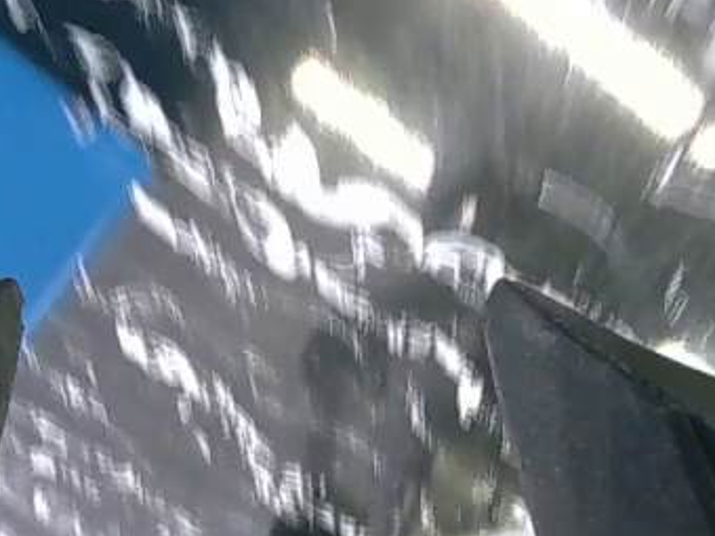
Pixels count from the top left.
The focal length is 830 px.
Prompt: What's the length of the vector from point [423, 80] to point [461, 118], in cm? Digits only.
Response: 1.7

Prompt: Is point [650, 408] nearer the camera than point [226, 59], or is it the reverse?
Response: point [650, 408]

Prompt: If I drew a straight line from point [650, 408] to point [129, 17], how long would it be, in cm? Digits only.
Response: 22.7

Prompt: How distant is point [226, 59] from point [577, 253], in cm? Digits only.
Response: 13.2

